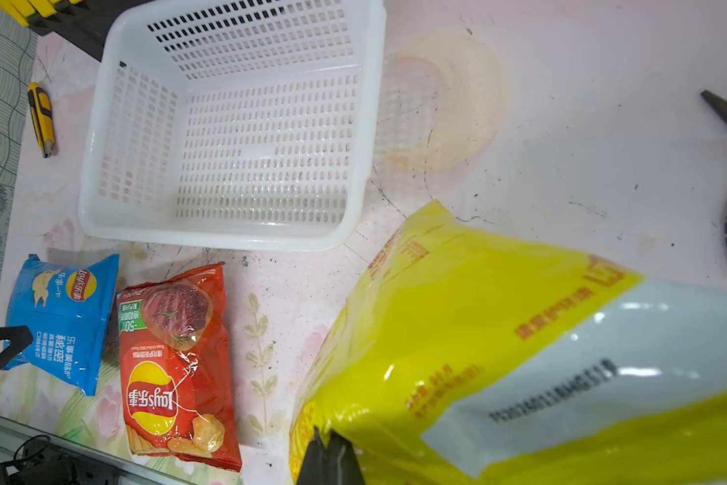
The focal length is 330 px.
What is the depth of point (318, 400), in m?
0.099
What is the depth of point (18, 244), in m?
0.601
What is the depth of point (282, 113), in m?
0.425
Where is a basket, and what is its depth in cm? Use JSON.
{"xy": [236, 105], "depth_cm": 45.4}
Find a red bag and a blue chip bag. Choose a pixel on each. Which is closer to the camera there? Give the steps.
Red bag: pixel (174, 334), depth ≈ 36.2 cm
Blue chip bag: pixel (63, 299), depth ≈ 43.9 cm
Depths: 36.2 < 43.9
Closer to the camera: red bag
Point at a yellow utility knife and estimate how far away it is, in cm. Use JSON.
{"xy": [40, 105], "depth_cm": 59.6}
